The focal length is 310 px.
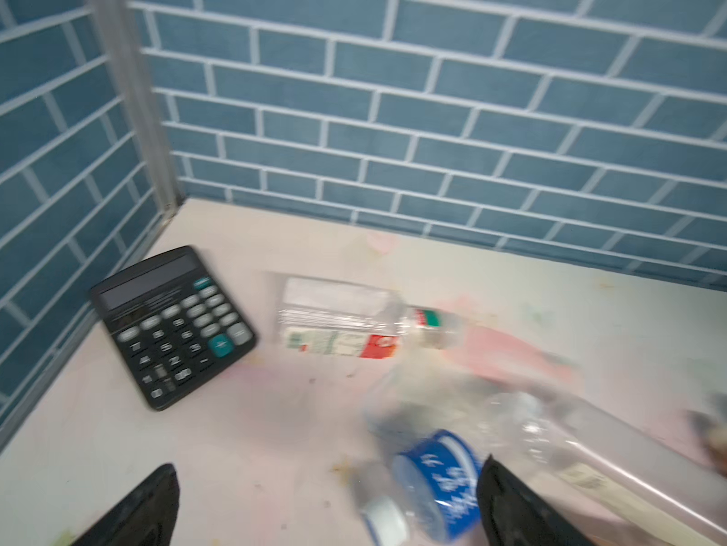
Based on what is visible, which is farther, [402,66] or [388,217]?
[388,217]

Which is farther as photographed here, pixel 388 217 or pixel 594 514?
pixel 388 217

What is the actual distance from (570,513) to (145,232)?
61.2 centimetres

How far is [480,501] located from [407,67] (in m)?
0.417

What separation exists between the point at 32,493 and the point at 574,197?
0.688 metres

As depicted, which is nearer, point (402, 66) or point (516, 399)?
point (516, 399)

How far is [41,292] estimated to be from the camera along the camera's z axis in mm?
286

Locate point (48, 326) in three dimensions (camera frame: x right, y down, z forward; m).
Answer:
(-0.354, 0.054, 0.298)

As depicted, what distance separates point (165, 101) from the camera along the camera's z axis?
1.366ft

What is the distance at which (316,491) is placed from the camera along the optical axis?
24.6 centimetres

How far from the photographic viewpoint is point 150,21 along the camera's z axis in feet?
1.182

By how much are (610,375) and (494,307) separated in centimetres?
14.2

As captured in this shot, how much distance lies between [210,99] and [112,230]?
214mm

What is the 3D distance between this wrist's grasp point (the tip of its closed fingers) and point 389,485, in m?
0.210

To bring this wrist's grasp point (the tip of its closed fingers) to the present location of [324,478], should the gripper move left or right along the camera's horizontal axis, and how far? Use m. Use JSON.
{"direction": "left", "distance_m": 0.023}

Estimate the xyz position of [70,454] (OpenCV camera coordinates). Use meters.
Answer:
(-0.251, 0.144, 0.221)

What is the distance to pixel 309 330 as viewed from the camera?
0.918ft

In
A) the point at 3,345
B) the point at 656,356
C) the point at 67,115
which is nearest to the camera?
the point at 3,345

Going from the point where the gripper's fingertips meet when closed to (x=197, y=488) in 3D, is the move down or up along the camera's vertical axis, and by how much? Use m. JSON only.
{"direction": "down", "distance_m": 0.109}

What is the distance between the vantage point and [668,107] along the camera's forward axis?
0.415 metres

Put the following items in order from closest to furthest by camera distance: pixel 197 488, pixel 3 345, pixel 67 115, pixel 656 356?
pixel 197 488 → pixel 3 345 → pixel 67 115 → pixel 656 356

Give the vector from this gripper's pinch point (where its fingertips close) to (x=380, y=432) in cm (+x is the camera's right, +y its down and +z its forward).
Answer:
(2.7, 8.7, 20.1)

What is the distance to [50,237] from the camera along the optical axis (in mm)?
293

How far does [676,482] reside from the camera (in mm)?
262

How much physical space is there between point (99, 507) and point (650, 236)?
2.472 ft

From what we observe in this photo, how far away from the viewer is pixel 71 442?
0.227m

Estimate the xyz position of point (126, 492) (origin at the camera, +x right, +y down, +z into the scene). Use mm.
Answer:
(-193, 166, 214)
